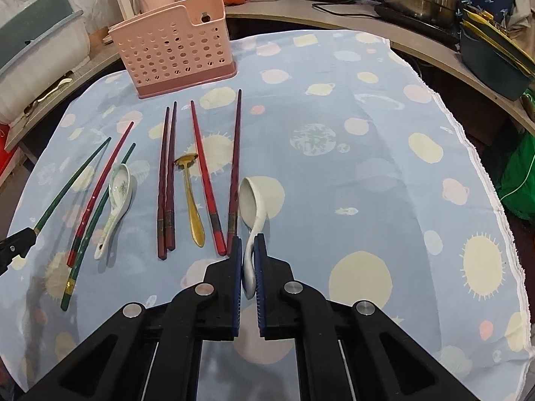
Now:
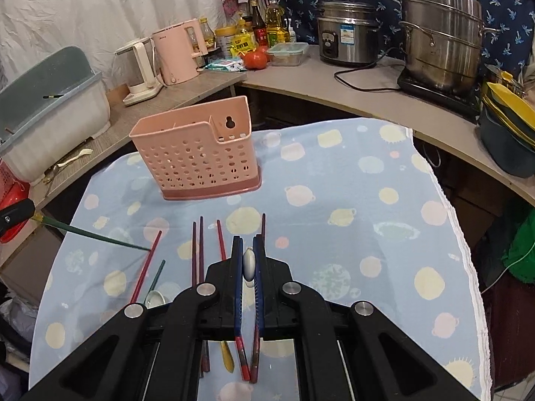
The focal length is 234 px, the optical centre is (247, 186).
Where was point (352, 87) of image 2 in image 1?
[330, 12]
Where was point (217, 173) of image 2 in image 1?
[192, 59]
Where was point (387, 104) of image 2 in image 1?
[365, 25]
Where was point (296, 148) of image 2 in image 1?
[272, 46]
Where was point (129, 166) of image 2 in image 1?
[107, 84]
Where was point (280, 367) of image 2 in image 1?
[262, 232]
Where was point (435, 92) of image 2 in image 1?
[413, 19]
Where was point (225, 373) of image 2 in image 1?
[193, 247]
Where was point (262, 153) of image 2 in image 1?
[238, 53]
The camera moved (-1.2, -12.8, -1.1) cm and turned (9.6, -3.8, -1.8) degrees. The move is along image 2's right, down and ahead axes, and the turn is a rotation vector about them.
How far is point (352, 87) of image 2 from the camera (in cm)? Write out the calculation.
In image 1: (330, 12)
Lens distortion: too large to triangulate
Estimated depth ≈ 59.9 cm
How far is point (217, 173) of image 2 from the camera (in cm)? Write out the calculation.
In image 1: (192, 59)
Lens distortion: too large to triangulate
Estimated depth ≈ 37.3 cm
